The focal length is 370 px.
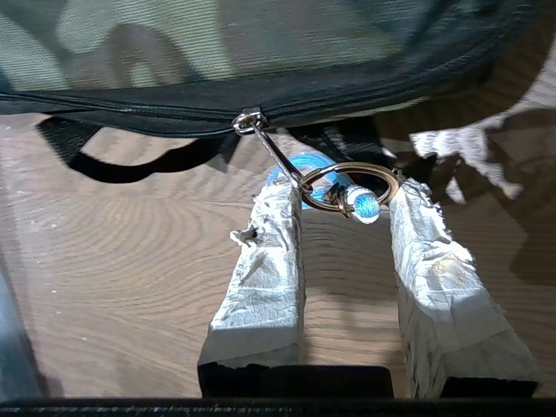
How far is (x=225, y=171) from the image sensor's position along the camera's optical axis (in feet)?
1.102

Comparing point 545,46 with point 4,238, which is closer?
point 545,46

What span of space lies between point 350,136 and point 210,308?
0.703ft

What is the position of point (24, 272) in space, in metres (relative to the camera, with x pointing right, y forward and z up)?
(-0.313, 0.492, -0.079)

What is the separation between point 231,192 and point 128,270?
0.160 meters

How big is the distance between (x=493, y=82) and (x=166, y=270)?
32.9 cm

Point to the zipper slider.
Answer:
(248, 121)

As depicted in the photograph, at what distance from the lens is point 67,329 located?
474mm

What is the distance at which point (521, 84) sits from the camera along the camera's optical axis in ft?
0.741

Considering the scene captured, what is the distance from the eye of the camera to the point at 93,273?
1.428 feet

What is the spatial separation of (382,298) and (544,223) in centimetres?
12.7

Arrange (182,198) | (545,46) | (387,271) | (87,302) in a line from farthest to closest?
(87,302), (182,198), (387,271), (545,46)

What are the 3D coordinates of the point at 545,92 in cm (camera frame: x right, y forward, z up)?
(16.9, 22.1, 7.4)

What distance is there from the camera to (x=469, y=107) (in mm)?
241

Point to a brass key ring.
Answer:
(347,186)

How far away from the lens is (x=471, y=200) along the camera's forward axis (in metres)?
0.251

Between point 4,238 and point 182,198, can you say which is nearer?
point 182,198

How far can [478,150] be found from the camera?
24.3 centimetres

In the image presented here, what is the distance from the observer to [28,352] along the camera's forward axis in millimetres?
511
